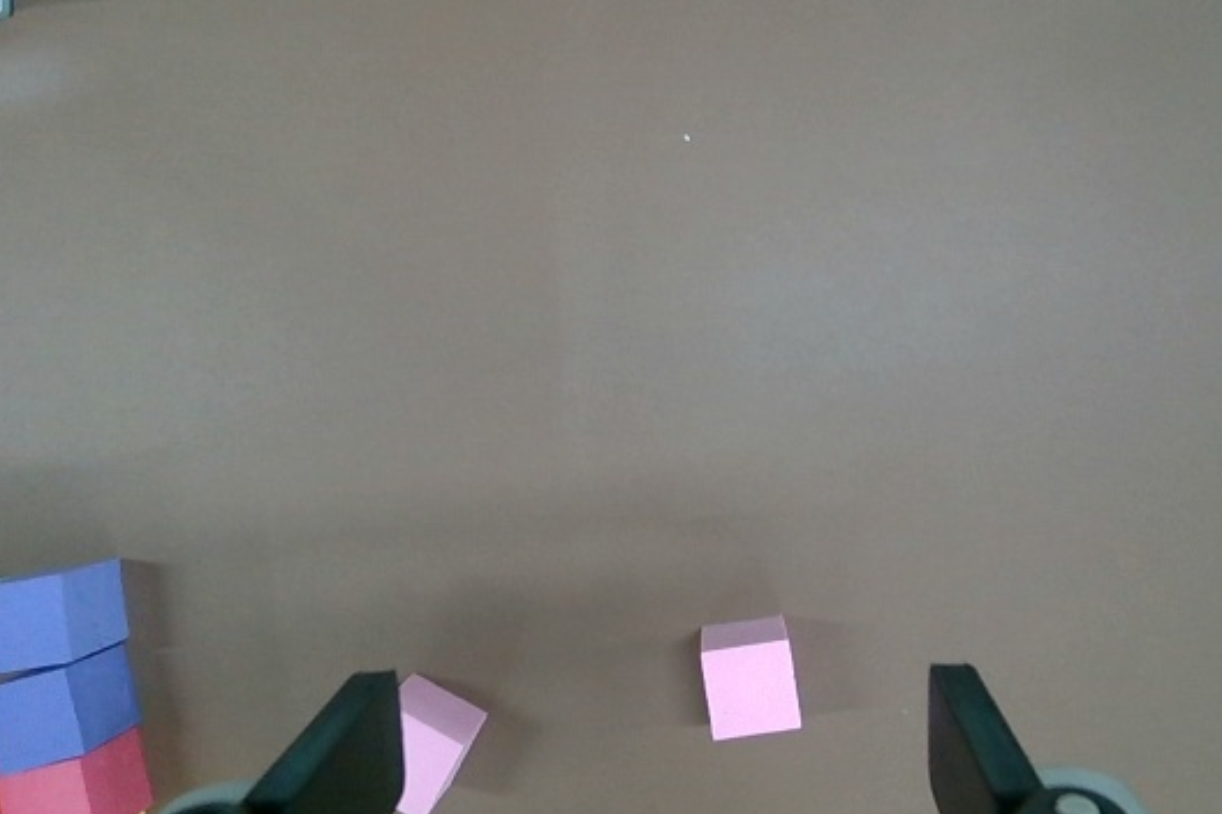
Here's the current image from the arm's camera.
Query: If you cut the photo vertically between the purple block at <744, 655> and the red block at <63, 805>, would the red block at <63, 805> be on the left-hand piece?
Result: Yes
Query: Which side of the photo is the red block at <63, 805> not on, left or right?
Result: Right
